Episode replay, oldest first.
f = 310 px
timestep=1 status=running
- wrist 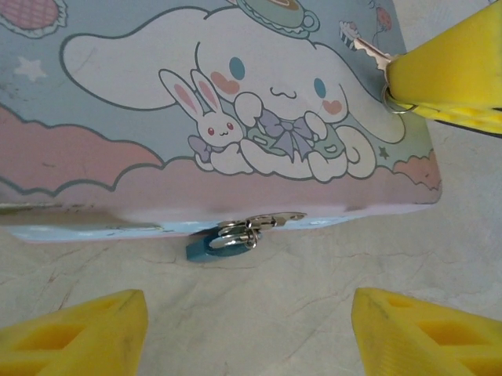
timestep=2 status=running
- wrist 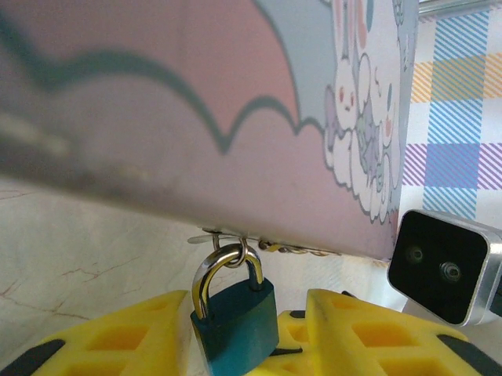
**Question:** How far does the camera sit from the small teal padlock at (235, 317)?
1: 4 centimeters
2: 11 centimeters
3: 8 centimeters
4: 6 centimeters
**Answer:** 3

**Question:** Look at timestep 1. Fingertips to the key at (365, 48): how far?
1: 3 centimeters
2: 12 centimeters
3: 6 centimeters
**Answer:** 2

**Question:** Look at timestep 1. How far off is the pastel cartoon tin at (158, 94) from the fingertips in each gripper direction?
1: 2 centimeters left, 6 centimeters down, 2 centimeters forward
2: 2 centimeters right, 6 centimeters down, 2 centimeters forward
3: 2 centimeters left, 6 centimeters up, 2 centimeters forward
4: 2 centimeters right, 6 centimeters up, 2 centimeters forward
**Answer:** 3

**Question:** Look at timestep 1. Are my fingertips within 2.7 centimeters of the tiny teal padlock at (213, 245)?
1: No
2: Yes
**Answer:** 1

